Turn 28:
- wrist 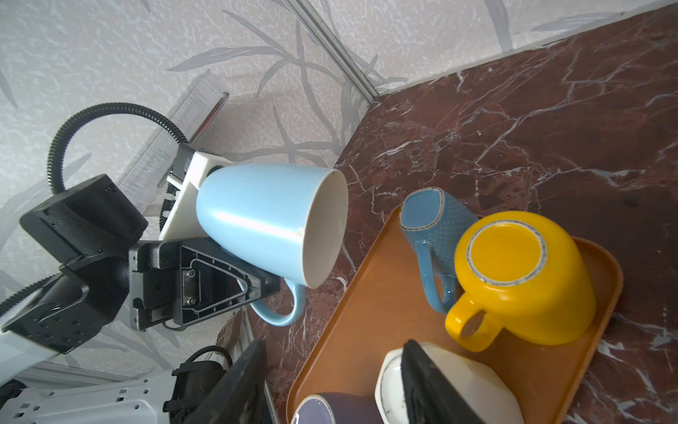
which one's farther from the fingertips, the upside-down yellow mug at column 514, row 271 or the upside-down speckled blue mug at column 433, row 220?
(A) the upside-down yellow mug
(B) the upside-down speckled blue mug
(B) the upside-down speckled blue mug
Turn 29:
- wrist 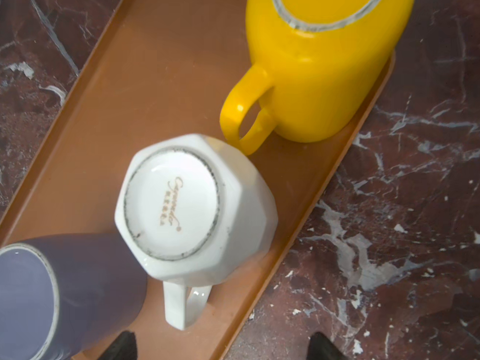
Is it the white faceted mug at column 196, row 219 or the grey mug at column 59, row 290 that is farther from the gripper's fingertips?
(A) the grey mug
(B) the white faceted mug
(A) the grey mug
